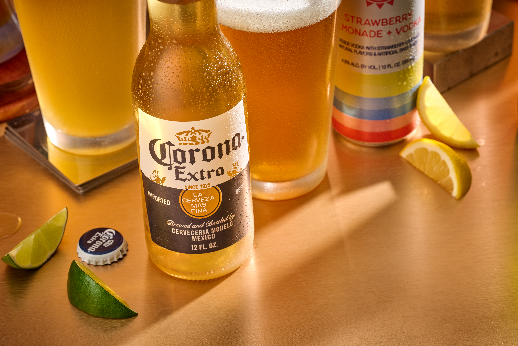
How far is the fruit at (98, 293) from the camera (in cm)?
82.1
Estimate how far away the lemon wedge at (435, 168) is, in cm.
89.6
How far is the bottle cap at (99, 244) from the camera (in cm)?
85.8
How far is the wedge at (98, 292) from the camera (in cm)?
82.1
